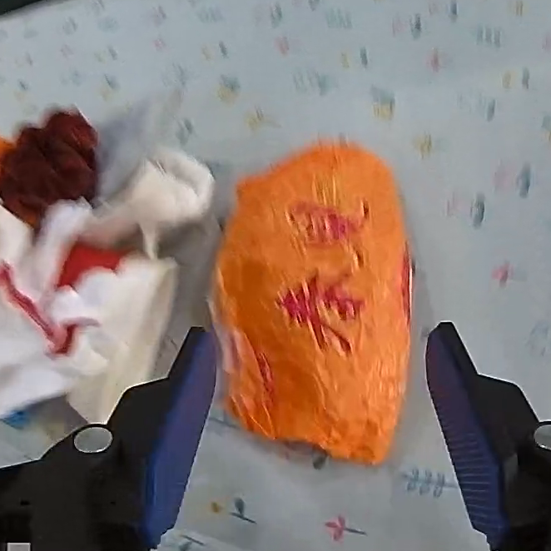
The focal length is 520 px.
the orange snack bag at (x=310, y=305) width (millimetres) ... 80
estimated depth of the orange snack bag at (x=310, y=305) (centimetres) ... 19.4
